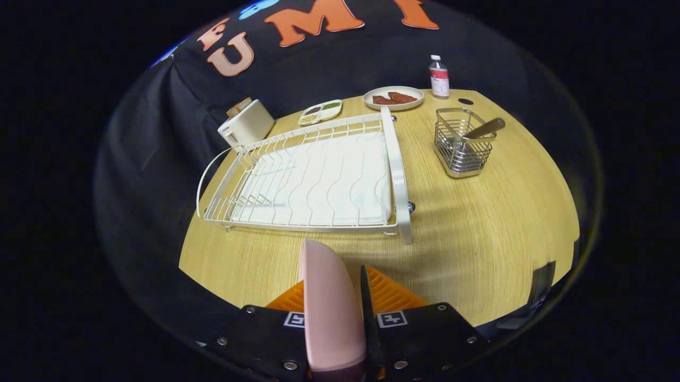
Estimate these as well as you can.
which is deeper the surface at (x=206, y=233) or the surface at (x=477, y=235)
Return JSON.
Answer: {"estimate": "surface at (x=206, y=233)"}
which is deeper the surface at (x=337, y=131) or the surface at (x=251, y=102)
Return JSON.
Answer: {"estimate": "surface at (x=251, y=102)"}
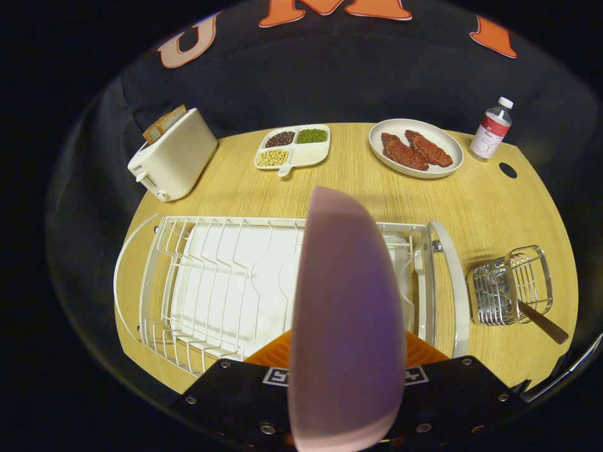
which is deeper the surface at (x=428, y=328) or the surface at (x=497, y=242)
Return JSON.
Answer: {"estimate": "surface at (x=497, y=242)"}
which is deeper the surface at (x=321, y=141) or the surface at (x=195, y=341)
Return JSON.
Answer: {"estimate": "surface at (x=321, y=141)"}
